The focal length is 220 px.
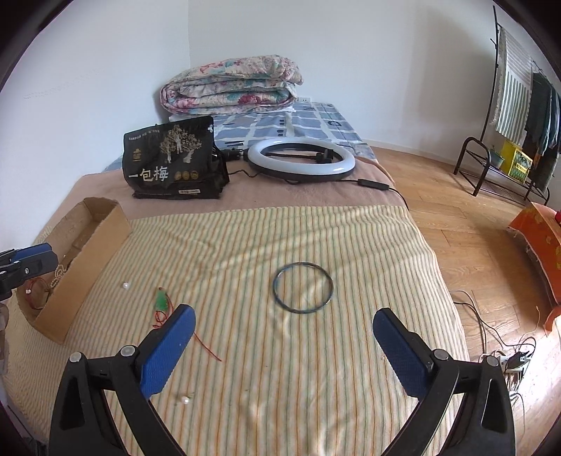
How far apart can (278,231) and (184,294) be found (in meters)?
0.157

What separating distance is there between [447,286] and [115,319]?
3.000 ft

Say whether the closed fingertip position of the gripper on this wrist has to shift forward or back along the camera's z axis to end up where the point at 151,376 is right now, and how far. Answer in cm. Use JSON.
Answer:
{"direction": "back", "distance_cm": 7.2}

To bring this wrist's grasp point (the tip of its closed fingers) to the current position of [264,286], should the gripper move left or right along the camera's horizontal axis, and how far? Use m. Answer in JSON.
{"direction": "left", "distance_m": 0.022}

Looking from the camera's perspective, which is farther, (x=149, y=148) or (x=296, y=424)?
(x=149, y=148)

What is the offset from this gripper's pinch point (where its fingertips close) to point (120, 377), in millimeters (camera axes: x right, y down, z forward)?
(-54, 7, -84)

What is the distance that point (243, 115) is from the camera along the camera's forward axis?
909 millimetres

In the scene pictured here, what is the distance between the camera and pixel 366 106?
1265mm

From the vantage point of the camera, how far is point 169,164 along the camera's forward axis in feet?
1.163

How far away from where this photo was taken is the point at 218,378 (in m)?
0.176

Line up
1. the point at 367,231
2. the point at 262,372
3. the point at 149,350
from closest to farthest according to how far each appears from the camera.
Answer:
1. the point at 149,350
2. the point at 262,372
3. the point at 367,231

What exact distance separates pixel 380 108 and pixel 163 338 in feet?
5.770

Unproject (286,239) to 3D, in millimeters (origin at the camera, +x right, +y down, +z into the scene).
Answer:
(6, -5, 298)

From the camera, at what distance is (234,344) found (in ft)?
0.663

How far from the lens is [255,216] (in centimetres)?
34.0

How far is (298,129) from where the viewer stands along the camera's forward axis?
0.722 meters

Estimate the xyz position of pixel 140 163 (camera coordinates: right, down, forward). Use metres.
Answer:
(-0.293, -0.166, 0.353)

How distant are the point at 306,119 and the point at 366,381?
991 millimetres

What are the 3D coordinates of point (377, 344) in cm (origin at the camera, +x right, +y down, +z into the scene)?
(10.2, 10.9, 19.8)

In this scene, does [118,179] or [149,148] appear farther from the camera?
[118,179]

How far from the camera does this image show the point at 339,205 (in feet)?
1.196

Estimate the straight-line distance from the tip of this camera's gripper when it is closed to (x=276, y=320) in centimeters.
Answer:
10.3

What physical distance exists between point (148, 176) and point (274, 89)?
0.831 meters

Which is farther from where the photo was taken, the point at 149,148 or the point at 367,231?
the point at 149,148

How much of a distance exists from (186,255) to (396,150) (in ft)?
5.862

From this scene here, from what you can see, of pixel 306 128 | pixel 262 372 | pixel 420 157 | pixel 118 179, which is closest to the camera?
pixel 262 372

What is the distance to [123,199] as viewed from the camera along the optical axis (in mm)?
402
